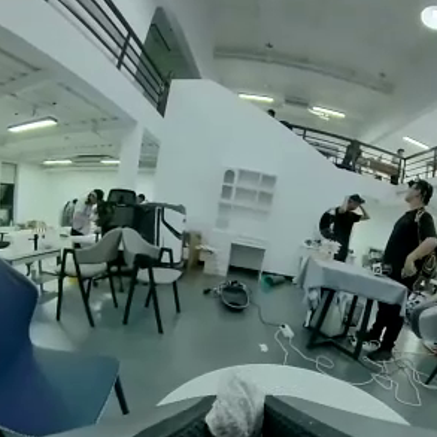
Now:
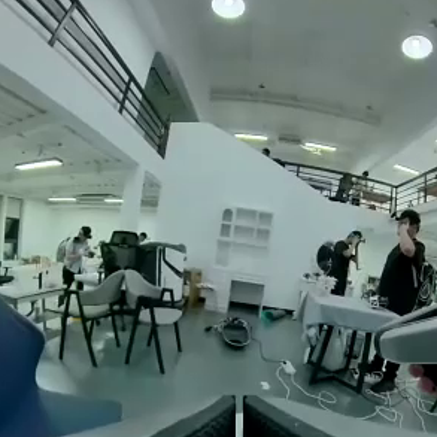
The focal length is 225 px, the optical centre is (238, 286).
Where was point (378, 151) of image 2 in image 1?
[388, 121]
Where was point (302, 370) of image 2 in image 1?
[300, 334]
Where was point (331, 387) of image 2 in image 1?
[329, 352]
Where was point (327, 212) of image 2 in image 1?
[333, 179]
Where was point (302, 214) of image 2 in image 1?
[306, 178]
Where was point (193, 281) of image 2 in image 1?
[192, 243]
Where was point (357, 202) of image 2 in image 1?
[363, 171]
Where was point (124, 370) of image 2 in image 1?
[122, 330]
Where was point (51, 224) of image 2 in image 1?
[47, 188]
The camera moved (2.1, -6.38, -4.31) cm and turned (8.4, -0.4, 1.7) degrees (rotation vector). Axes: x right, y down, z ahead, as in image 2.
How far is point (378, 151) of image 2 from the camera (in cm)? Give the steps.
Match in image 1: (388, 121)
Lens distortion: too large to triangulate
Depth by eye ~ 658.9 cm
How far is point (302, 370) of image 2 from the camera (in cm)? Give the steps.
Match in image 1: (300, 334)
Lens distortion: small
Corrected for the turn = (300, 334) rotated by (-8.4, 0.4, -1.7) degrees = (306, 368)
Disparity in x = 306 - 302 = 4 px, too small to triangulate
Depth by eye ~ 236.8 cm
